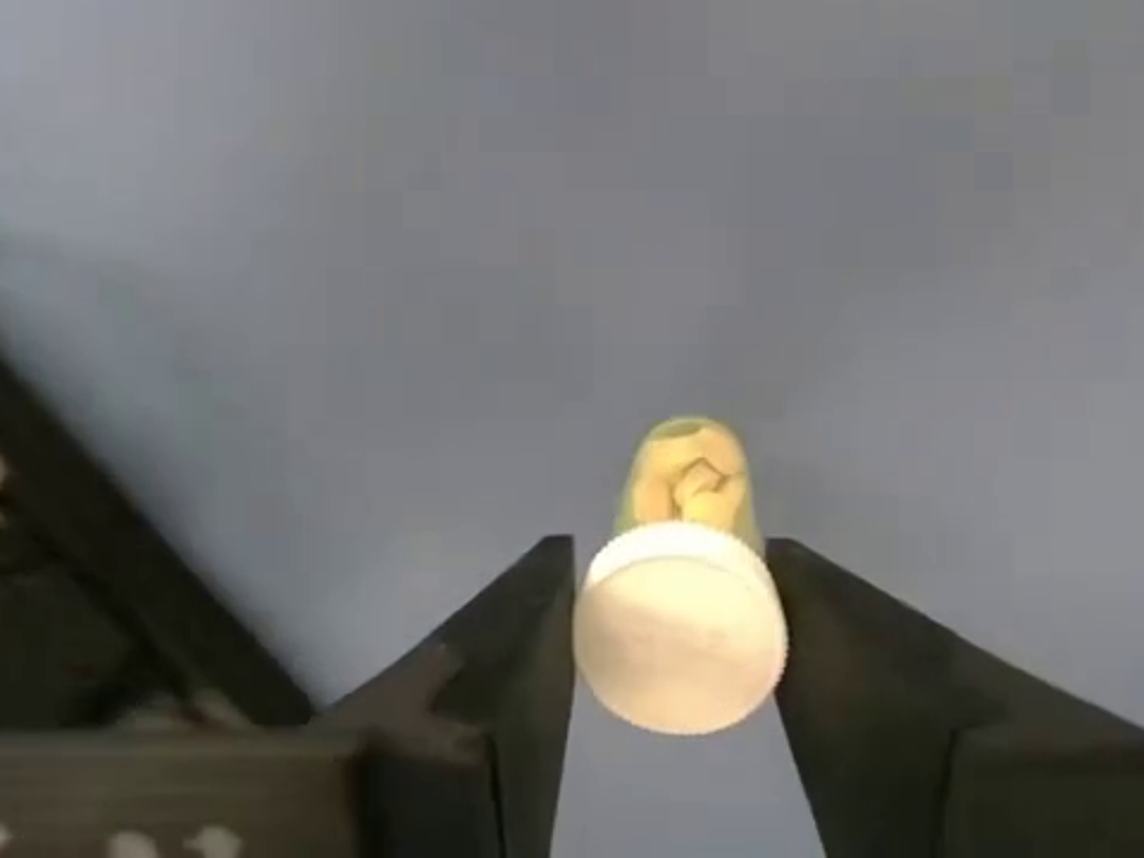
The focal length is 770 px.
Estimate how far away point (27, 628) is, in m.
0.153
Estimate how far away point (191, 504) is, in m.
0.185
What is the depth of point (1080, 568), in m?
0.164
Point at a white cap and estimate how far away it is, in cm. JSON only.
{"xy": [680, 639], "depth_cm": 8.9}
